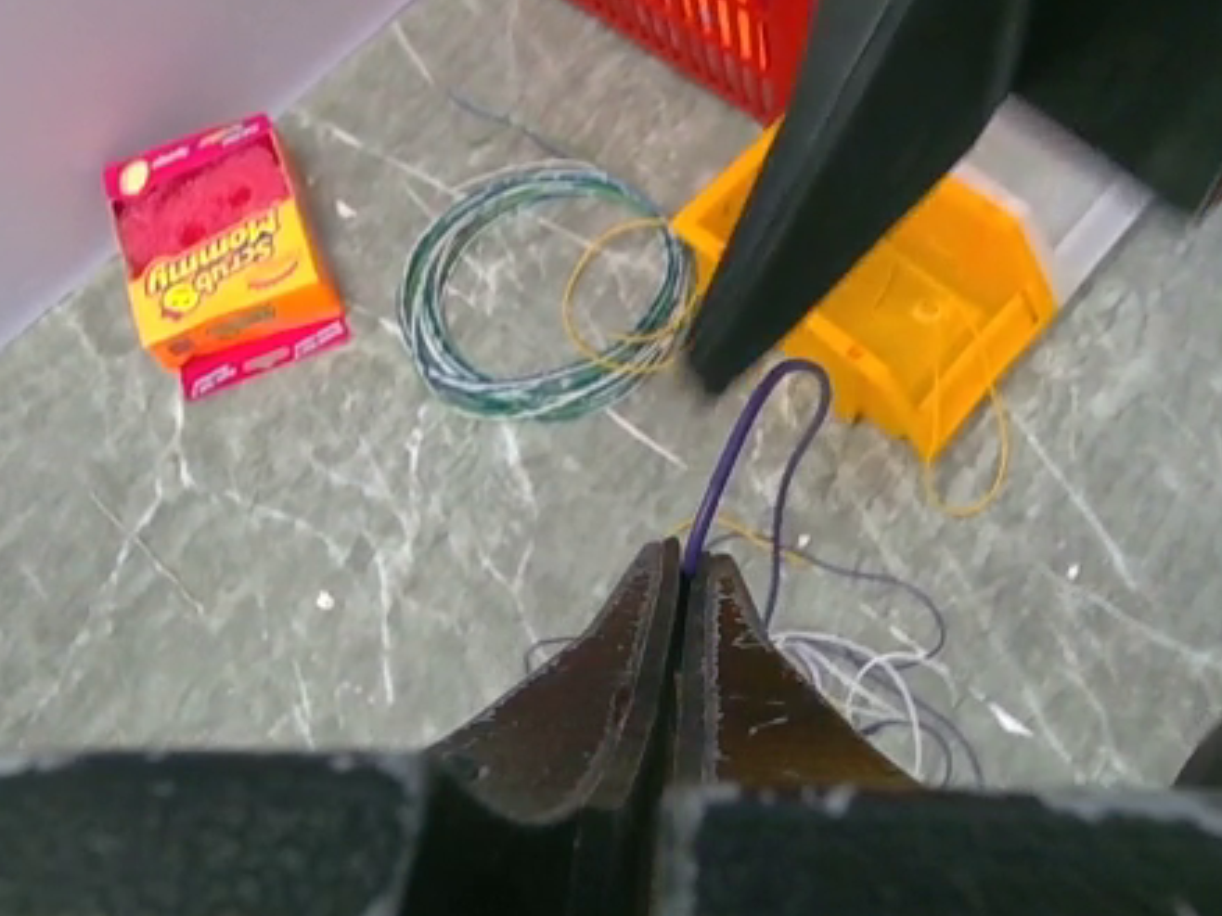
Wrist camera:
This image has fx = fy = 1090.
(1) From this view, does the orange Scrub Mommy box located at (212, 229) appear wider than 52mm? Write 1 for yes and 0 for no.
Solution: 1
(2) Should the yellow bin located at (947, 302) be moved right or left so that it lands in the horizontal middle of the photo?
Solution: Left
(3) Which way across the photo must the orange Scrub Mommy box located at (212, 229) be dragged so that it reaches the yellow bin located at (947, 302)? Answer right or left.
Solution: Right
